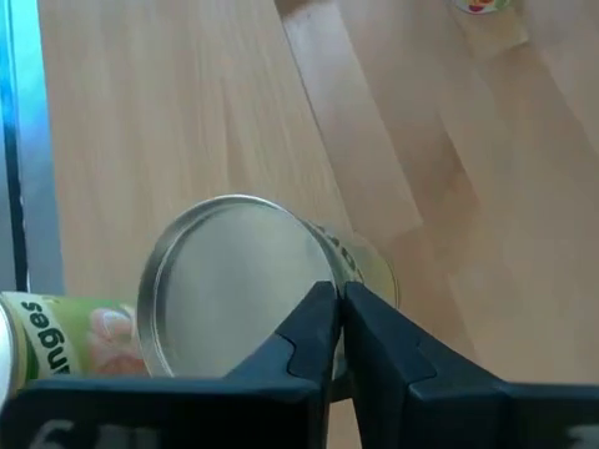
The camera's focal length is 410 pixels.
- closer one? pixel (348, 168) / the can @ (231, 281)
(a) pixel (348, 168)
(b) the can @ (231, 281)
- (b) the can @ (231, 281)
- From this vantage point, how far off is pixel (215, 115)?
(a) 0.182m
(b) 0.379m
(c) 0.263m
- (c) 0.263m
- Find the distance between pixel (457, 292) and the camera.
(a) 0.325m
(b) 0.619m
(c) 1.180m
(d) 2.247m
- (a) 0.325m
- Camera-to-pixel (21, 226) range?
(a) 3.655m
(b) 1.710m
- (b) 1.710m
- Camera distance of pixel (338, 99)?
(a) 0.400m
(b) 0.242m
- (a) 0.400m
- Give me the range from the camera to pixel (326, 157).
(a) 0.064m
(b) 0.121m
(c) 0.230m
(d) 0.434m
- (c) 0.230m
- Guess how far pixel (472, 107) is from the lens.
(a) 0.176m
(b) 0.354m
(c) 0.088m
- (b) 0.354m
